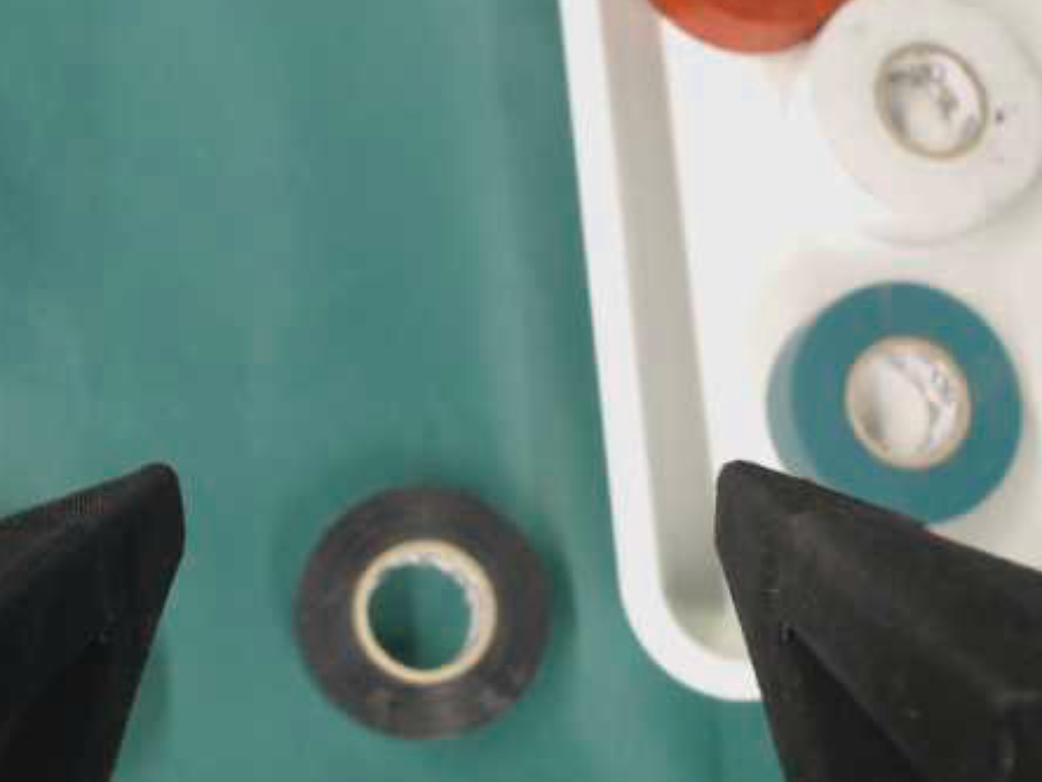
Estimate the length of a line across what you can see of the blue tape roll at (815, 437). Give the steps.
True size ~ 7.1 cm
Opposite edges: (783, 350), (1017, 440)
Size in pixels = sqrt((1017 - 783)**2 + (440 - 350)**2) = 251 px
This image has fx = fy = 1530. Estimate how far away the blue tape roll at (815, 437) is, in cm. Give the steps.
Distance = focal length * true size / size in pixels = 1530 * 7.1 / 251 = 43.3 cm
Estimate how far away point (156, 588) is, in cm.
15.6
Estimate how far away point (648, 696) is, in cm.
41.6
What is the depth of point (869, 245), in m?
0.454
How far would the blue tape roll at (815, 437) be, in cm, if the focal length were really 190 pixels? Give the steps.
Distance = focal length * true size / size in pixels = 190 * 7.1 / 251 = 5.4 cm
